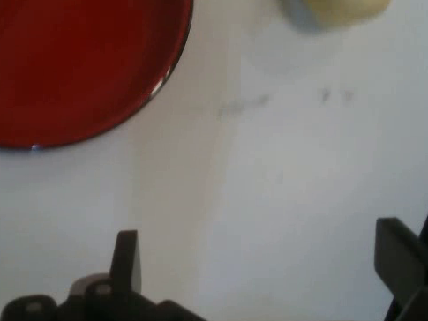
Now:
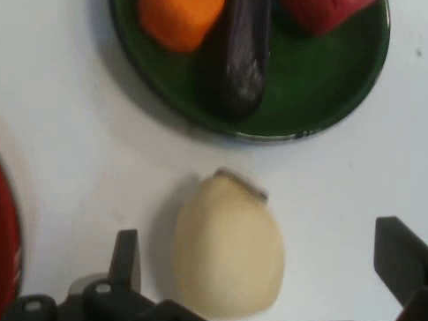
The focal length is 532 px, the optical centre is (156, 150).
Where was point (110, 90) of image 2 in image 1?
out of view
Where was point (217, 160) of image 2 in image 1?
out of view
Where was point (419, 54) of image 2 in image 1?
out of view
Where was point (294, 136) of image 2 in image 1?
out of view
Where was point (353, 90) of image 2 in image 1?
out of view
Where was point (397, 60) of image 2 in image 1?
out of view
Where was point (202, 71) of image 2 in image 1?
out of view
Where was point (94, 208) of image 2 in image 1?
out of view
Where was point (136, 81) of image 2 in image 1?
out of view
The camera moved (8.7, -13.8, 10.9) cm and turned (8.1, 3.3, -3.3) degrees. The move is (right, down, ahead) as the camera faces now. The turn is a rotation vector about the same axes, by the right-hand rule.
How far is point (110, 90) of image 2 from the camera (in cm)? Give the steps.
Same point in image 1: out of view, so can't triangulate
Depth ≈ 39.3 cm
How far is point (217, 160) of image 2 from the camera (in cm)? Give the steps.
Same point in image 1: out of view, so can't triangulate
Depth ≈ 40.0 cm
